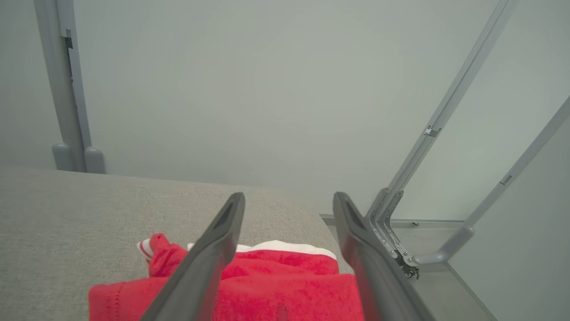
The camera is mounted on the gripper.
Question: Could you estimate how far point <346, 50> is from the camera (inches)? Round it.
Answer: 22 in

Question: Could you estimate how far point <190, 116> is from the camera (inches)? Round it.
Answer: 22 in

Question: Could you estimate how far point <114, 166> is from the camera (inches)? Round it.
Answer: 23 in

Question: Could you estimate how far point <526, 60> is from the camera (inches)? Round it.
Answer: 25 in

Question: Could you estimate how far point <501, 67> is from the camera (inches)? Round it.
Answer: 25 in

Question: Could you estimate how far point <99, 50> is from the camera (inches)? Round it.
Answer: 18 in

